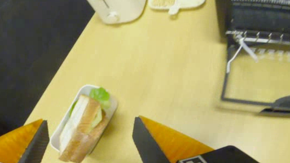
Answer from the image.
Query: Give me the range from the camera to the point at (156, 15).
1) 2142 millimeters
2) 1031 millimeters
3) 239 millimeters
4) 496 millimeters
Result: 4
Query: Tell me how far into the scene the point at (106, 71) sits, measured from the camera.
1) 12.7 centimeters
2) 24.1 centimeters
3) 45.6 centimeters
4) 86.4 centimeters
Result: 3
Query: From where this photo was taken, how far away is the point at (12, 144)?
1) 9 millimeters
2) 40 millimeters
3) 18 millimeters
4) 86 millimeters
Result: 4
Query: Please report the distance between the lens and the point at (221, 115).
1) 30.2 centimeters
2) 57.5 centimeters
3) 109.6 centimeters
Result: 1
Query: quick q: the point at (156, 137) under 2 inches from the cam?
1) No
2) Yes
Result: 1
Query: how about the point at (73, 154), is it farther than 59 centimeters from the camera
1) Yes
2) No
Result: 2
